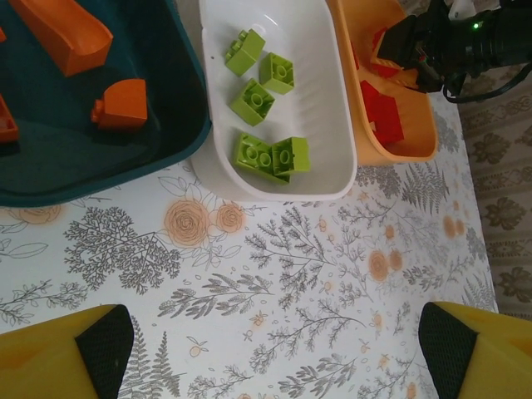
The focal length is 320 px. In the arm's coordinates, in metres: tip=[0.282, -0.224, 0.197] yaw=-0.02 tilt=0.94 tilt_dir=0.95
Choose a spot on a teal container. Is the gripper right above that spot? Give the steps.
Teal container: pixel (83, 166)
Where the gripper would land: (121, 304)
Gap right in the image ≈ -0.038 m
Gap up in the image ≈ 0.097 m
Image right, in the arm's axes = (cos(yaw), sin(yaw)) = (cos(-0.02), sin(-0.02)) = (1.000, -0.020)
Image up, in the arm's axes = (-sin(yaw), cos(yaw)) = (0.020, 1.000)
Move = gap right * image right + gap up * image up = -0.038 * (1.000, -0.020) + 0.097 * (0.020, 1.000) = (-0.036, 0.098) m
Target = tip + move = (0.282, -0.224) + (-0.036, 0.098) = (0.246, -0.126) m
Distance to move = sqrt((-0.036)^2 + 0.098^2) = 0.104 m
Lined up (within 0.02 m)? 0.104 >= 0.02, so no
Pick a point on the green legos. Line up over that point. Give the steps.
Green legos: pixel (270, 156)
Where the gripper would land: (121, 304)
Gap right in the image ≈ 0.121 m
Gap up in the image ≈ 0.138 m
Image right, in the arm's axes = (cos(yaw), sin(yaw)) = (cos(-0.02), sin(-0.02)) = (1.000, -0.020)
Image up, in the arm's axes = (-sin(yaw), cos(yaw)) = (0.020, 1.000)
Move = gap right * image right + gap up * image up = 0.121 * (1.000, -0.020) + 0.138 * (0.020, 1.000) = (0.124, 0.136) m
Target = tip + move = (0.282, -0.224) + (0.124, 0.136) = (0.406, -0.088) m
Distance to move = sqrt(0.124^2 + 0.136^2) = 0.184 m
Lined up before the move (within 0.02 m)? 0.184 >= 0.02, so no
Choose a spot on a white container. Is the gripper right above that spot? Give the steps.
White container: pixel (328, 125)
Where the gripper would land: (121, 304)
Gap right in the image ≈ 0.180 m
Gap up in the image ≈ 0.180 m
Image right, in the arm's axes = (cos(yaw), sin(yaw)) = (cos(-0.02), sin(-0.02)) = (1.000, -0.020)
Image up, in the arm's axes = (-sin(yaw), cos(yaw)) = (0.020, 1.000)
Move = gap right * image right + gap up * image up = 0.180 * (1.000, -0.020) + 0.180 * (0.020, 1.000) = (0.184, 0.176) m
Target = tip + move = (0.282, -0.224) + (0.184, 0.176) = (0.466, -0.048) m
Distance to move = sqrt(0.184^2 + 0.176^2) = 0.255 m
Lined up (within 0.02 m)? 0.255 >= 0.02, so no
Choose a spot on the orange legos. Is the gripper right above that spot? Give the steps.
Orange legos: pixel (120, 104)
Where the gripper would land: (121, 304)
Gap right in the image ≈ -0.024 m
Gap up in the image ≈ 0.137 m
Image right, in the arm's axes = (cos(yaw), sin(yaw)) = (cos(-0.02), sin(-0.02)) = (1.000, -0.020)
Image up, in the arm's axes = (-sin(yaw), cos(yaw)) = (0.020, 1.000)
Move = gap right * image right + gap up * image up = -0.024 * (1.000, -0.020) + 0.137 * (0.020, 1.000) = (-0.021, 0.137) m
Target = tip + move = (0.282, -0.224) + (-0.021, 0.137) = (0.261, -0.087) m
Distance to move = sqrt((-0.021)^2 + 0.137^2) = 0.139 m
Lined up (within 0.02 m)? 0.139 >= 0.02, so no
